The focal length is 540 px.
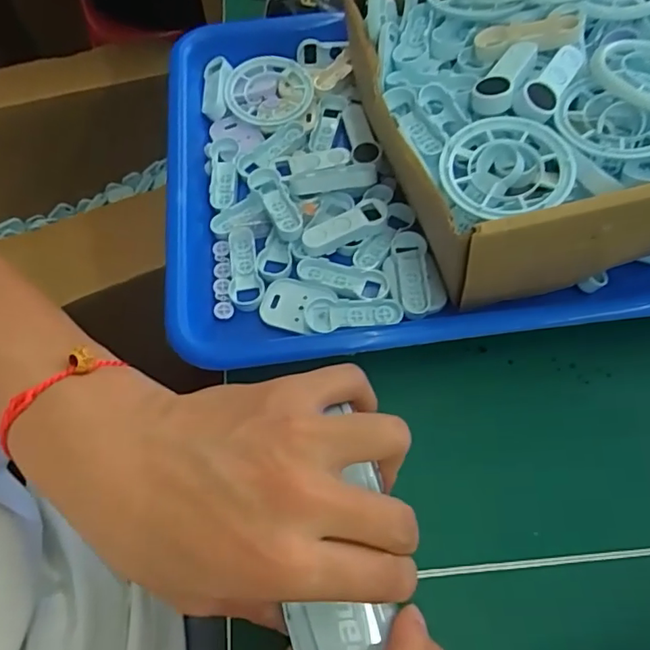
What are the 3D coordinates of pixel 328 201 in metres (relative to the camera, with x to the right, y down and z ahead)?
(0.002, -0.073, 0.315)

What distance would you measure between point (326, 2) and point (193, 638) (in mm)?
404

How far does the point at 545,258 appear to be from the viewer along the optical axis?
24.2cm

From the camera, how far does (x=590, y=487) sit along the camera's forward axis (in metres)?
0.282

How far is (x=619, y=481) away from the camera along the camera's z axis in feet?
0.913

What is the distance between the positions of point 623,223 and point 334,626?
0.646 feet

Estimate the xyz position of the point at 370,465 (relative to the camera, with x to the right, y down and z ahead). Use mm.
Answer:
(17, 54, 205)

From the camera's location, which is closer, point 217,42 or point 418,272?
point 418,272

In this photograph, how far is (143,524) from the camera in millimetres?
168

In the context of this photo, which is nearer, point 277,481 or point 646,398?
point 277,481

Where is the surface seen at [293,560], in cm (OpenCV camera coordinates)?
(-1.0, 7.1, 16.3)

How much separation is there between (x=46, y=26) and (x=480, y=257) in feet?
4.273

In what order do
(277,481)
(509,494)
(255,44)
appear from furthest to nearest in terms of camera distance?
(255,44) > (509,494) > (277,481)

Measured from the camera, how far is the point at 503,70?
0.258 metres

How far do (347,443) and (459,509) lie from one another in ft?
0.449

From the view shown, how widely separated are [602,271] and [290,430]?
0.633ft

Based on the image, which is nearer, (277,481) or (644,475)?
(277,481)

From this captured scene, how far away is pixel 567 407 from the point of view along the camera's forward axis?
279 mm

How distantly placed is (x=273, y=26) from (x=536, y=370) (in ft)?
0.921

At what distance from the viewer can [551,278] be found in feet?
0.872

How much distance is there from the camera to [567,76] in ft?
0.843

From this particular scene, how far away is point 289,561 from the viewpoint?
163 millimetres

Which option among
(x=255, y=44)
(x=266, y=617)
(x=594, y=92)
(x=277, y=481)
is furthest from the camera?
(x=255, y=44)
